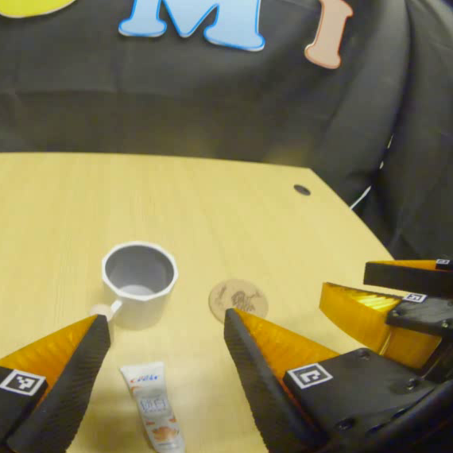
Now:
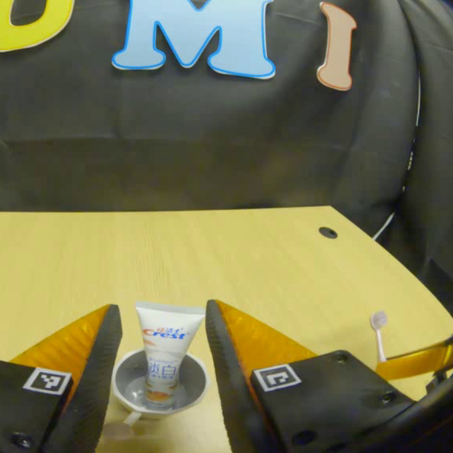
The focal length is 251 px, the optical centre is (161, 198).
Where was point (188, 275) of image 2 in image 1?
[177, 203]
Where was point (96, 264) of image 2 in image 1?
[96, 191]
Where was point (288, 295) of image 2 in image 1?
[265, 226]
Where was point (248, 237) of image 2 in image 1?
[230, 181]
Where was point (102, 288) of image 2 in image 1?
[102, 208]
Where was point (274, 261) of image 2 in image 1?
[253, 201]
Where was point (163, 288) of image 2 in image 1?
[155, 210]
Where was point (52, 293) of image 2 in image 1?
[56, 211]
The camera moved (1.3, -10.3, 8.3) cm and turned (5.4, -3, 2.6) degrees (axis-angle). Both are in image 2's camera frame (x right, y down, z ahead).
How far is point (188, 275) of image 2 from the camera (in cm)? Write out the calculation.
Same point in image 1: (177, 203)
Lens distortion: too large to triangulate
Depth ≈ 44.7 cm
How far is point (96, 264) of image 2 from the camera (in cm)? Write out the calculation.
Same point in image 1: (96, 191)
Lens distortion: too large to triangulate
Depth ≈ 45.5 cm
